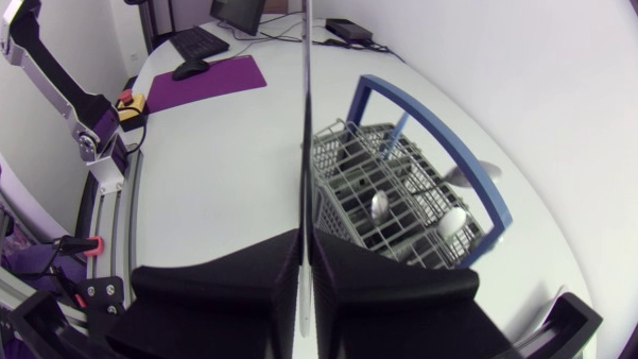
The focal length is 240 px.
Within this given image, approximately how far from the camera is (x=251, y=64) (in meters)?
0.683

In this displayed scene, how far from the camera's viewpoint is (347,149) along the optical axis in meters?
0.299

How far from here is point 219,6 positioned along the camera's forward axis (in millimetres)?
900

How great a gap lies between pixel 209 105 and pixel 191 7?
3971 millimetres

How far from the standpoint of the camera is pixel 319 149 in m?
0.301

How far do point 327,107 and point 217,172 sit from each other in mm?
300

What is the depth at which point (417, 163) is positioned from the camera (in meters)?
0.290

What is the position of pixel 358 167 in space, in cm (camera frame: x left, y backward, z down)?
(-4.5, -27.3, -1.4)

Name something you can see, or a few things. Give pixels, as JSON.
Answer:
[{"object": "thin metal knife", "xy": [307, 132]}]

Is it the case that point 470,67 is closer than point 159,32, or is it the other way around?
point 470,67

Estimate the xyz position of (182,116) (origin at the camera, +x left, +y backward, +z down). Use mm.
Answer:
(325, -494, -149)

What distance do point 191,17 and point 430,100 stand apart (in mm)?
4200

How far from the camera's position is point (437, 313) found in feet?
0.134

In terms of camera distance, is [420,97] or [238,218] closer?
[238,218]

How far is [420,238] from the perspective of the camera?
0.220 meters

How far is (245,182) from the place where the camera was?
39.5cm

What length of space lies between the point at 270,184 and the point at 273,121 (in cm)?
17.1

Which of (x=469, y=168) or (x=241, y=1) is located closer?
(x=469, y=168)
